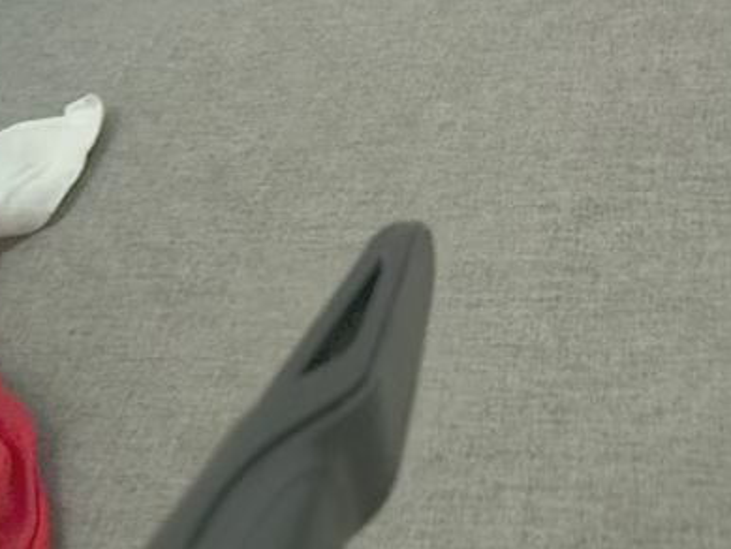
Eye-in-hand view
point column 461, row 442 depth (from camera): 21.3 cm
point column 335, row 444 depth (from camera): 8.5 cm
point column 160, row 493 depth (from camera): 24.1 cm
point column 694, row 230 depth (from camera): 21.9 cm
